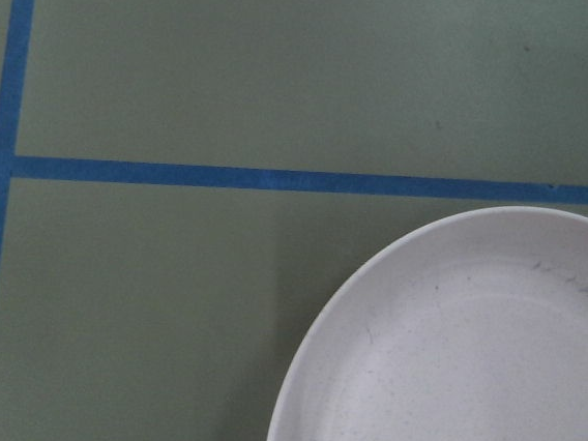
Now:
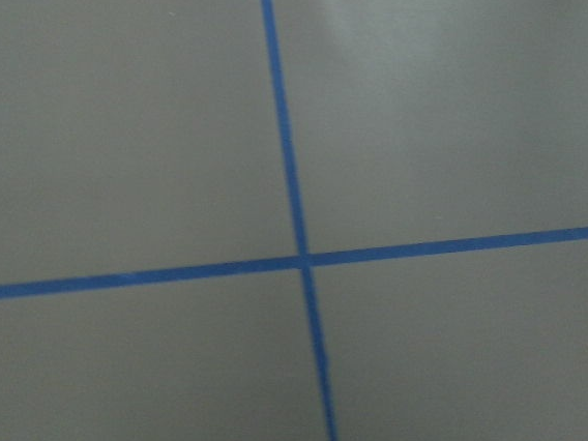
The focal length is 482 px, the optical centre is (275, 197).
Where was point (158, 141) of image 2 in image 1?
[585, 6]
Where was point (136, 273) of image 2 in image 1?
[565, 189]
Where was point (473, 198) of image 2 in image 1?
out of view
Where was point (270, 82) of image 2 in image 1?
out of view
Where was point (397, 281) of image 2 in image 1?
out of view
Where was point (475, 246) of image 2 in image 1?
out of view
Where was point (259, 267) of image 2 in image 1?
out of view
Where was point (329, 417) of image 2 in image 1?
out of view
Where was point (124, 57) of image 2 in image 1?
out of view
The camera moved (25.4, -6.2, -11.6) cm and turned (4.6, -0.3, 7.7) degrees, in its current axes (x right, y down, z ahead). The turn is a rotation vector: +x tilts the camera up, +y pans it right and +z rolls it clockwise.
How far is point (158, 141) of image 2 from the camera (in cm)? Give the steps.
In image 1: (585, 6)
Lens distortion: small
Corrected for the turn = (585, 6) rotated by (-4.6, 0.3, -7.7) degrees = (554, 11)
Shift in x = 554 - 158 = 396 px
Pixels from centre = 554 - 275 = 279 px
Depth = (focal length * move right - pixels from centre * move ahead) / shift = (482 * 25.4 - 279 * (-11.6)) / 396 = (12242.8 - (-3236.4)) / 396 = 15479.2 / 396 = 39.1 cm
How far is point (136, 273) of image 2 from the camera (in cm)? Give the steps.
In image 1: (565, 189)
Lens distortion: small
Corrected for the turn = (565, 189) rotated by (-4.6, 0.3, -7.7) degrees = (567, 189)
Shift in x = 567 - 136 = 431 px
Pixels from centre = 567 - 275 = 292 px
Depth = (focal length * move right - pixels from centre * move ahead) / shift = (482 * 25.4 - 292 * (-11.6)) / 431 = (12242.8 - (-3387.2)) / 431 = 15630 / 431 = 36.3 cm
